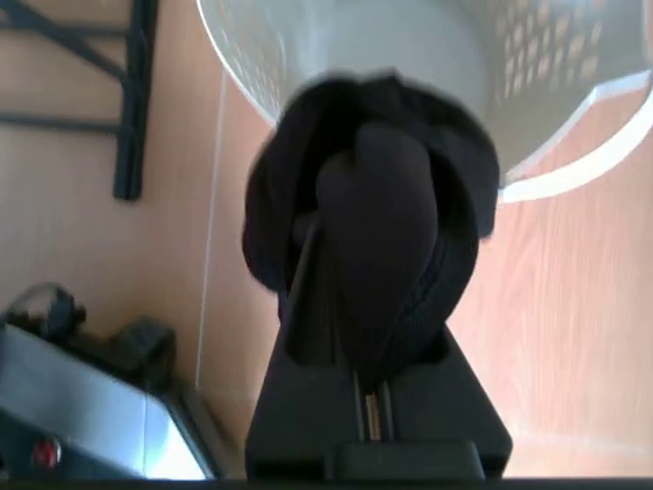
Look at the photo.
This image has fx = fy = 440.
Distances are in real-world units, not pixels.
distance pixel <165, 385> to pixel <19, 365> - 185 millimetres.
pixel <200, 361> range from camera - 791 millimetres.
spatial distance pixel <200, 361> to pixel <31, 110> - 562 millimetres.
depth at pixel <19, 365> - 542 millimetres.
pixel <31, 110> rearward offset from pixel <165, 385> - 249 millimetres.
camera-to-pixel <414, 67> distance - 715 millimetres.
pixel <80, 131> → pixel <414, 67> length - 602 millimetres.
